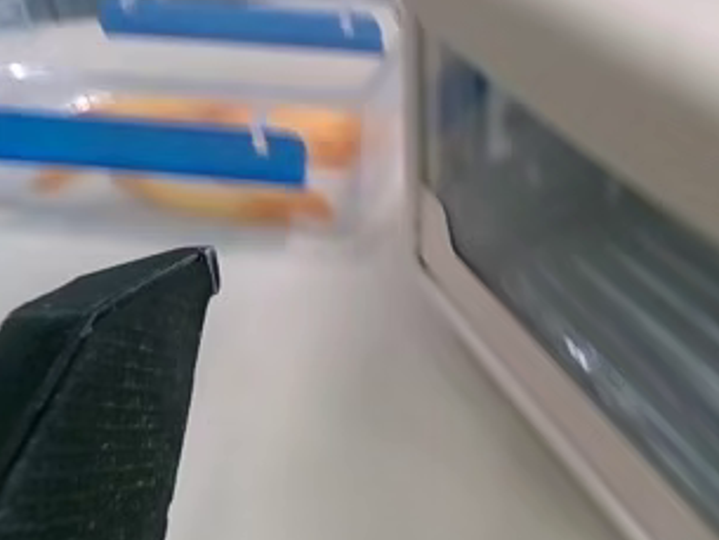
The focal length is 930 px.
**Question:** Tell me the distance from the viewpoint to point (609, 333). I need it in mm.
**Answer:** roughly 275 millimeters

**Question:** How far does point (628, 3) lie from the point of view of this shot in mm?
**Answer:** roughly 137 millimeters

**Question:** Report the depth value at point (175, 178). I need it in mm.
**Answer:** roughly 380 millimeters

